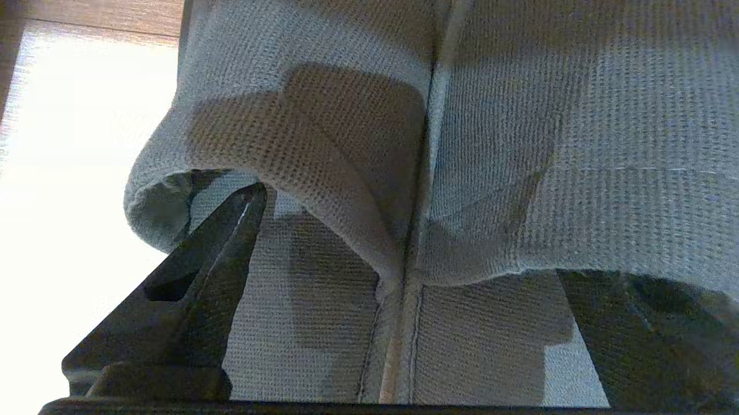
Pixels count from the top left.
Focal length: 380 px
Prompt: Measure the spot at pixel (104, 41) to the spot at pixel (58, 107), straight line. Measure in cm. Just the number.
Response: 3.5

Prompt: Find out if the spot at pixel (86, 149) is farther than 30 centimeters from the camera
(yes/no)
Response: No.

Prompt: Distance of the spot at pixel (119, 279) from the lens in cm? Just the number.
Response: 15.8

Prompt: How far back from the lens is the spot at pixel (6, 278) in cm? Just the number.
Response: 16.1

